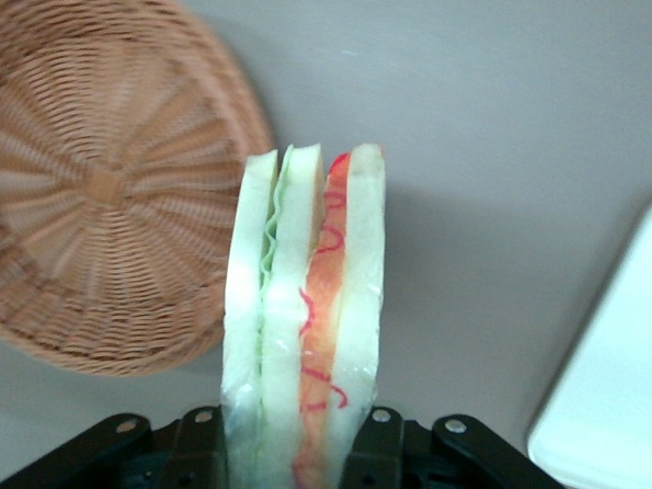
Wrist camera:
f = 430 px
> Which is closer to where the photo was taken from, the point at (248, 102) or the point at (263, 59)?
the point at (248, 102)
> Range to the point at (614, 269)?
approx. 0.318 m
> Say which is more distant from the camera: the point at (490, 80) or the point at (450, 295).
the point at (450, 295)
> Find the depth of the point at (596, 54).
approx. 0.281 m
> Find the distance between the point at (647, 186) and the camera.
approx. 0.300 m
